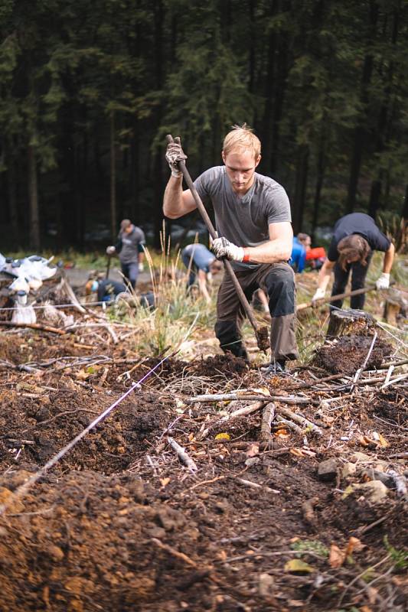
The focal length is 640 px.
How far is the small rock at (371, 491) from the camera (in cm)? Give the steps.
Edge pixels: (353, 488), (388, 489)
Actual span ≈ 14.1 cm
Apparent span = sqrt((388 - 353)^2 + (489 - 488)^2) = 35 px
Distance = focal length * actual span / apparent span = 640 * 14.1 / 35 = 257.8 cm
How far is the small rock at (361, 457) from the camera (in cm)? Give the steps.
Edge pixels: (351, 454), (371, 461)
Actual span ≈ 9.8 cm
Apparent span = sqrt((371 - 351)^2 + (461 - 454)^2) = 21 px
Distance = focal length * actual span / apparent span = 640 * 9.8 / 21 = 298.7 cm
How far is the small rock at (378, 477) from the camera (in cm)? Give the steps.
Edge pixels: (365, 470), (395, 483)
Actual span ≈ 14.0 cm
Apparent span = sqrt((395 - 365)^2 + (483 - 470)^2) = 33 px
Distance = focal length * actual span / apparent span = 640 * 14.0 / 33 = 271.5 cm
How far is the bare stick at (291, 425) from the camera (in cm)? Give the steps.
Edge pixels: (276, 415), (303, 434)
Actual span ≈ 17.7 cm
Apparent span = sqrt((303 - 276)^2 + (434 - 415)^2) = 33 px
Distance = focal length * actual span / apparent span = 640 * 17.7 / 33 = 343.3 cm
